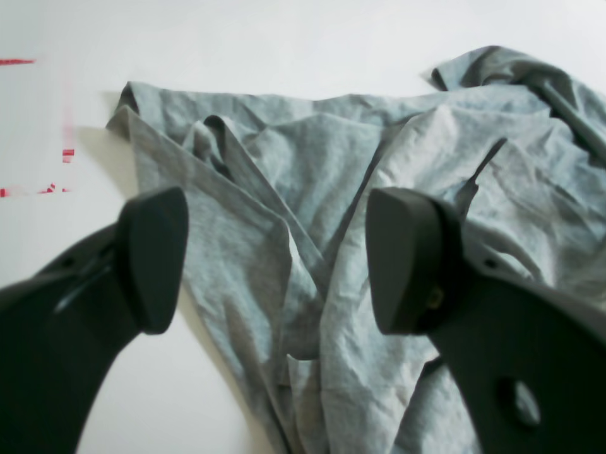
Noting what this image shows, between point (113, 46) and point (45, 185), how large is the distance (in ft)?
0.579

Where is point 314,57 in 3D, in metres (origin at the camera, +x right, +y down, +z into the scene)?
(0.013, -0.201, 0.408)

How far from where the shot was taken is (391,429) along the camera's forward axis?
0.217 metres

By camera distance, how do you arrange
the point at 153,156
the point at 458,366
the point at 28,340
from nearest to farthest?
the point at 28,340
the point at 458,366
the point at 153,156

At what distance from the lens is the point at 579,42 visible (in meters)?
0.526

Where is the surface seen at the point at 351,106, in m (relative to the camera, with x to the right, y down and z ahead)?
(0.053, -0.133, 0.385)

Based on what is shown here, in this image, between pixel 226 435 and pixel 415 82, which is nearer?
pixel 226 435

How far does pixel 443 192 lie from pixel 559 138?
0.555 feet

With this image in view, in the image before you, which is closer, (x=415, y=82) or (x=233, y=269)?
(x=233, y=269)

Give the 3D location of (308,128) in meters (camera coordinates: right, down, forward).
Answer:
(0.006, -0.098, 0.344)

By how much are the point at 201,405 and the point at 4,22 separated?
43.6 centimetres

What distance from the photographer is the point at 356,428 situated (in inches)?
8.36

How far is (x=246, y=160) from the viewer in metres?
0.306

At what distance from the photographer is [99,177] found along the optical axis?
29.8 centimetres

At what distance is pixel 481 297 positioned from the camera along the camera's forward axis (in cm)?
7.4

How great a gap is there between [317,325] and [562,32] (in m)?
0.581

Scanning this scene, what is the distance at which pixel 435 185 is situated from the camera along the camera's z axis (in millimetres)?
351

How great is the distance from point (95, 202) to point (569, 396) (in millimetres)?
326

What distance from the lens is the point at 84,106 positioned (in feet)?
1.061

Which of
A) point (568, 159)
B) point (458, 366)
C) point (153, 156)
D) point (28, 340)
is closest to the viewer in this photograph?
point (28, 340)

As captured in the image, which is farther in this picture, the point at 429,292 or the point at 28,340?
the point at 429,292

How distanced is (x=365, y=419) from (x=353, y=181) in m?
0.203

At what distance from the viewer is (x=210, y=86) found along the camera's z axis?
0.362 metres
